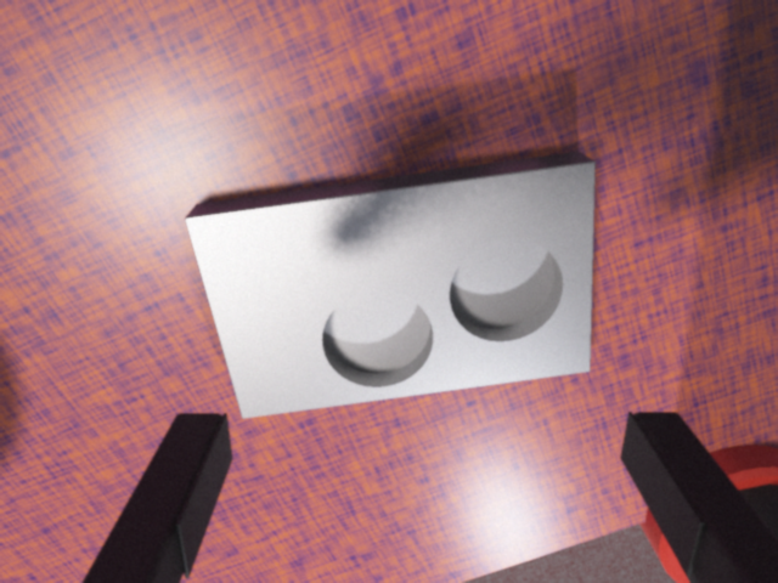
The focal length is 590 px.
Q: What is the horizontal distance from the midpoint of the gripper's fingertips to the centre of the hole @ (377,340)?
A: 1.1 inches.
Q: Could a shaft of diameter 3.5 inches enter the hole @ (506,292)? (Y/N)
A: N.
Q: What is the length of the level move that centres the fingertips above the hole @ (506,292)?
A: 1.7 inches.
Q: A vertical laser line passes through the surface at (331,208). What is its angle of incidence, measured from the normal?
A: 0 degrees.
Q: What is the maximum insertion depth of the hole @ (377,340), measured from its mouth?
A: 0.4 inches.
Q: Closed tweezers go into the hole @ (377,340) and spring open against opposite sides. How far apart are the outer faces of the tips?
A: 1.8 inches.
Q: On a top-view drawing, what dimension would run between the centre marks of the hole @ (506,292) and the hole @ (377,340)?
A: 2.2 inches.
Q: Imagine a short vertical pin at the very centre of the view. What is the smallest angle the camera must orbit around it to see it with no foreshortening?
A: 65 degrees.
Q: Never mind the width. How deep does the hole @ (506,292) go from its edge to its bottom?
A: 0.5 inches.
